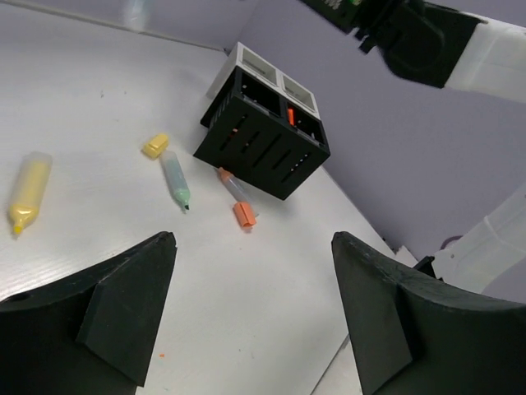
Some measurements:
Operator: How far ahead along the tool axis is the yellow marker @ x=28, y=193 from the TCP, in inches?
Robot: 4.8
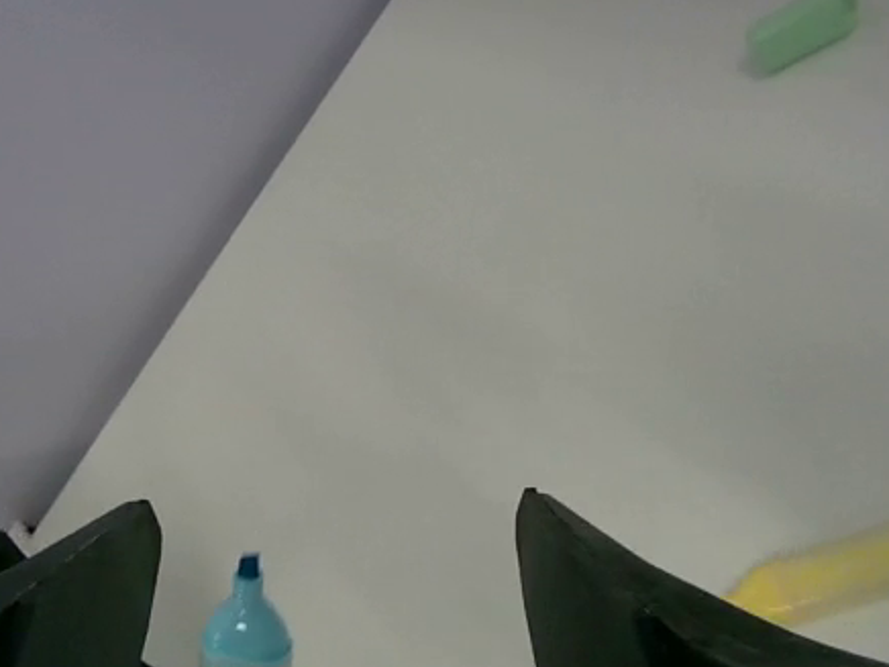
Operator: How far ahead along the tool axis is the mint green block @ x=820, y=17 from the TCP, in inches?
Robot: 10.6
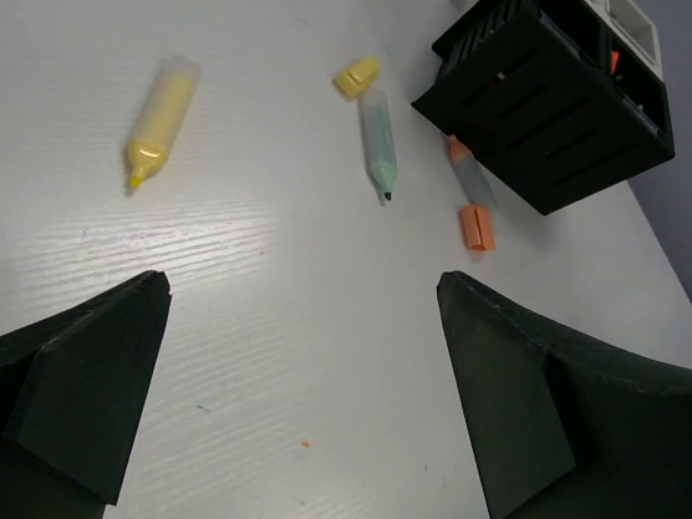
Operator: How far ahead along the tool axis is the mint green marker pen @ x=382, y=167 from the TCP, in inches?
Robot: 7.8
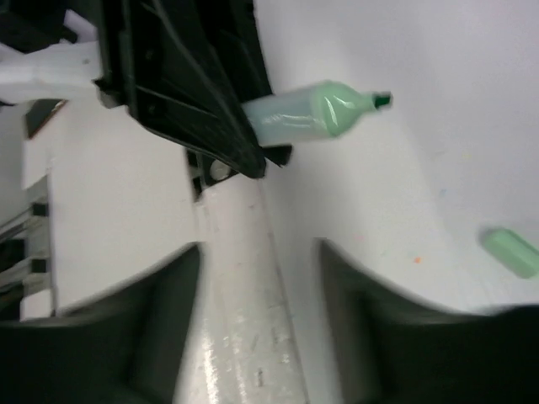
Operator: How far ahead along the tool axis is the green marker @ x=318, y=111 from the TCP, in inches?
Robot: 1.4
